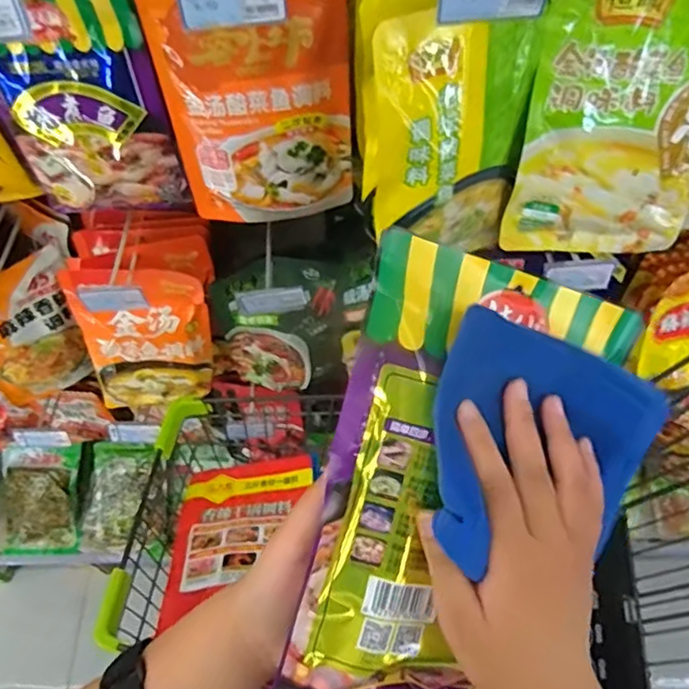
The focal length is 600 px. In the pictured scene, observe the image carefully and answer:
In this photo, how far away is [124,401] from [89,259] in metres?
0.26

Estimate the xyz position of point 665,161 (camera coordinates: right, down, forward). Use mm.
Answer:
(328, -189, 643)

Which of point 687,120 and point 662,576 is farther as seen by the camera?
point 662,576

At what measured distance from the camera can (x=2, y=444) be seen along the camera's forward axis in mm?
1277

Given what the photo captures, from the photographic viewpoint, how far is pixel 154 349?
88.9cm

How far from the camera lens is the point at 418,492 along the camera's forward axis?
12.51 inches

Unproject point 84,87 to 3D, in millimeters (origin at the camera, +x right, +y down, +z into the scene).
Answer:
(-262, -258, 586)

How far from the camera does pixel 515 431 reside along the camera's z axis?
31.8 cm

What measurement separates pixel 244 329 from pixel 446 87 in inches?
19.51

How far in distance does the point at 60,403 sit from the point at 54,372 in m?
0.22

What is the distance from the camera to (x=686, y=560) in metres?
0.69

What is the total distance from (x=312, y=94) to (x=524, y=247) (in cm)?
29.6

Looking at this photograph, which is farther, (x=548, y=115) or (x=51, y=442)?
(x=51, y=442)

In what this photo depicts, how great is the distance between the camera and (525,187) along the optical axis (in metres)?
0.67

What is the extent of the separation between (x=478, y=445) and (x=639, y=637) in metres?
0.56

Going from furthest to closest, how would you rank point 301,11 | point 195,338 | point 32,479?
point 32,479 > point 195,338 > point 301,11

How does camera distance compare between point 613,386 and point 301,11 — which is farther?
point 301,11

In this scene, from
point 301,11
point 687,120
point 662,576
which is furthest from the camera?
point 662,576

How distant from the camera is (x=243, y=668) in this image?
329mm

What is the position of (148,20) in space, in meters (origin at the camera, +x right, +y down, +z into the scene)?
(-0.181, -0.298, 0.540)

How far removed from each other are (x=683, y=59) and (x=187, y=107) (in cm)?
48.0

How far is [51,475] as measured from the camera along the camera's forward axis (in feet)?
4.21

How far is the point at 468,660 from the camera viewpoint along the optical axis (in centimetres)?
30.4
